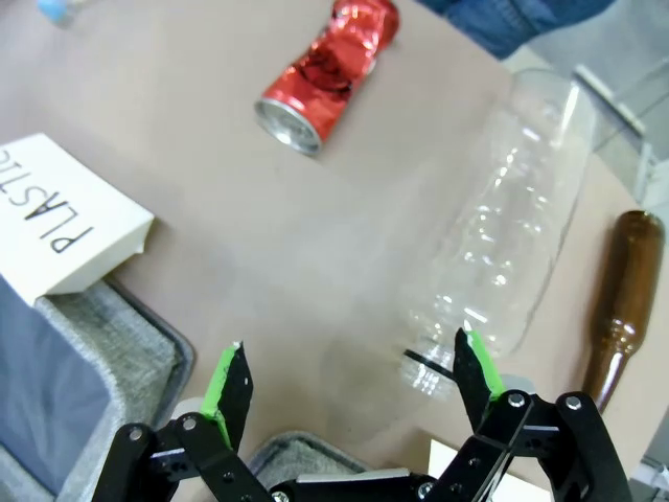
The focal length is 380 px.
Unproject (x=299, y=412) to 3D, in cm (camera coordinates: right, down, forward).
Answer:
(-2.6, 10.0, 23.1)

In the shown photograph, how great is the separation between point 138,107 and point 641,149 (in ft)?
6.550

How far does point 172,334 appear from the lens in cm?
22.1

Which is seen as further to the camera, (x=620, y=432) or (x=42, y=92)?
(x=620, y=432)

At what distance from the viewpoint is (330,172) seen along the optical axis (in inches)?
9.76

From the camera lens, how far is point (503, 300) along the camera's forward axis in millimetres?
257

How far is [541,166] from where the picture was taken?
27.2 centimetres

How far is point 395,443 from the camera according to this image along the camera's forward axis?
0.236 m

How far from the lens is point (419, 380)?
0.243 metres

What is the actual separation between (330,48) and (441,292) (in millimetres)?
182

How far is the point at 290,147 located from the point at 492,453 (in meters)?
0.219

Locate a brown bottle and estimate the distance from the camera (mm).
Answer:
[617, 303], 250 mm

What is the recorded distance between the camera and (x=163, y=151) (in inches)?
9.21

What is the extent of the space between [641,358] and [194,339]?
1.274ft

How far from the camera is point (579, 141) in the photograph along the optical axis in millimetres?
280

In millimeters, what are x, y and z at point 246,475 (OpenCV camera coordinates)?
(-22, 50, 76)
